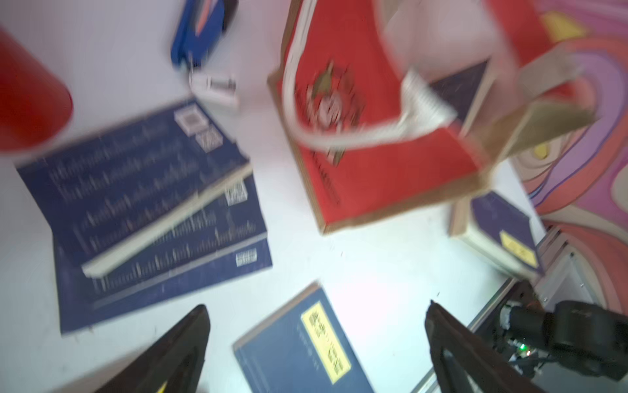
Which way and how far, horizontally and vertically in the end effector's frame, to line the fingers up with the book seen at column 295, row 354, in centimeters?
2.6 centimeters left, 21.9 centimeters down.

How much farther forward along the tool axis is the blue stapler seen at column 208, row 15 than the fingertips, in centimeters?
34.2 centimeters.

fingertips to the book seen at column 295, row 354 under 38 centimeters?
Yes.

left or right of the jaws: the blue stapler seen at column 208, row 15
Left.

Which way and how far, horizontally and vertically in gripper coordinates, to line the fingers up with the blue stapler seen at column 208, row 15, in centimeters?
15.9 centimeters left, 16.1 centimeters up.

